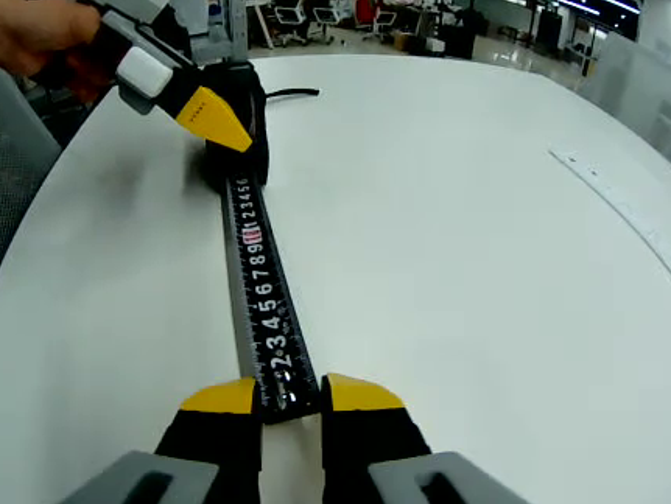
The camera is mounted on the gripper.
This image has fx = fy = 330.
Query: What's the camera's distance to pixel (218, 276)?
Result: 7.0 inches.
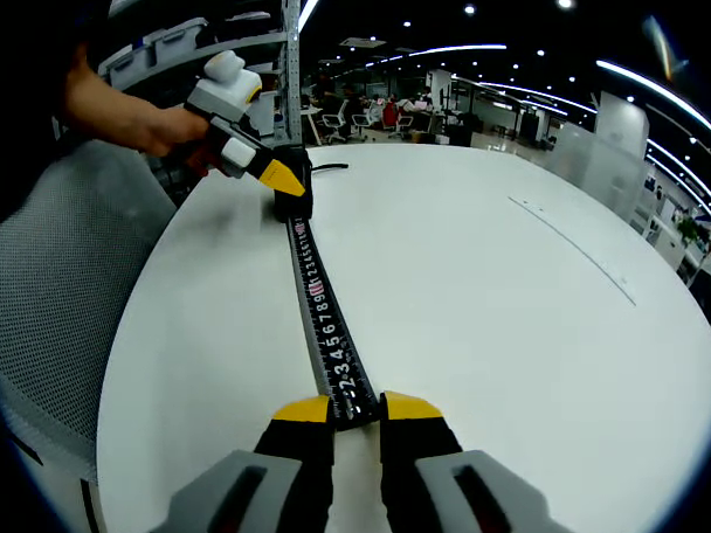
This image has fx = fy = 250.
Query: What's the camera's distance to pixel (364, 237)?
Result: 10.2 inches.
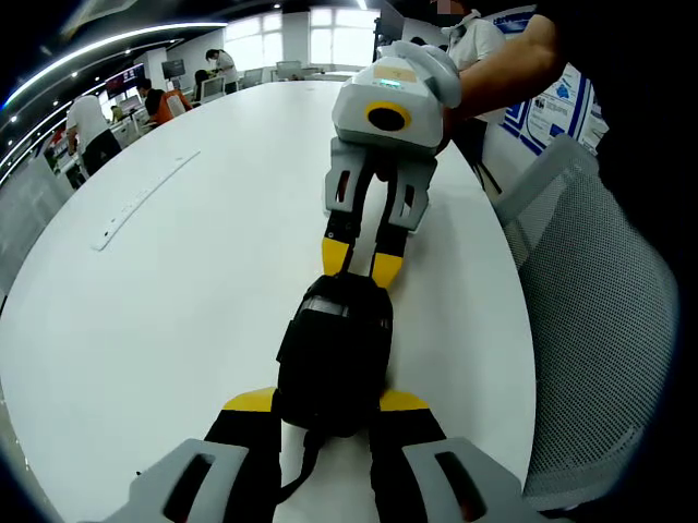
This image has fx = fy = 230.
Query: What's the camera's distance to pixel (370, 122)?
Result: 4.8 inches.
